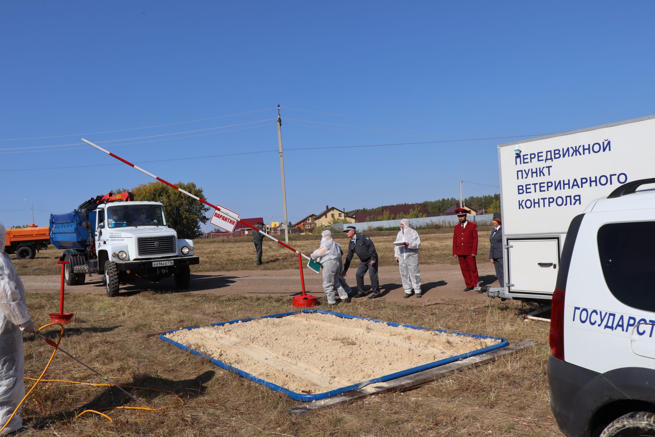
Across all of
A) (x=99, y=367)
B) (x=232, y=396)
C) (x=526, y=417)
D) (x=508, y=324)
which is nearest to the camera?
(x=526, y=417)

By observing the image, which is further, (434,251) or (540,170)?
(434,251)

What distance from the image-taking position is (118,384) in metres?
5.83

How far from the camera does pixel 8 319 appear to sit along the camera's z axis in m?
4.29

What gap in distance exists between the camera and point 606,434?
285 centimetres

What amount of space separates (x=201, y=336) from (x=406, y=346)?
338 centimetres

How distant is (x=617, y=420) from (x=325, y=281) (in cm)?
823

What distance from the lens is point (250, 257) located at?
1108 inches

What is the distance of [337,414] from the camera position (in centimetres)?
454

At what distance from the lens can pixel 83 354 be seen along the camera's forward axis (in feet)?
23.6

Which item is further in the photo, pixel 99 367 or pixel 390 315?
pixel 390 315

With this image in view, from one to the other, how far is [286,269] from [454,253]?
10.1 metres

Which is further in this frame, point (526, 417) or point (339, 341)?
point (339, 341)

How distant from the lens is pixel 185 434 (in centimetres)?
437

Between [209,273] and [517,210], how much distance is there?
15.1 meters

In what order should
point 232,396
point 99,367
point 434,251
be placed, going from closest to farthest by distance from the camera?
point 232,396, point 99,367, point 434,251

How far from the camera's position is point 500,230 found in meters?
10.8

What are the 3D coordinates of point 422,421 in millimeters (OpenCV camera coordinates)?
(838, 1798, 4371)

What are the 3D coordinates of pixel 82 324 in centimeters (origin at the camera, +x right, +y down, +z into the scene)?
(-484, 209, 974)

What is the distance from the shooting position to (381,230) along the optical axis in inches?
2785

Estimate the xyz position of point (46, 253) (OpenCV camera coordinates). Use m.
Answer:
(-24.14, 2.97, 42.38)

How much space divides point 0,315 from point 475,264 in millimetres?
9380

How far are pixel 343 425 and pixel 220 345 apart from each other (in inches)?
137
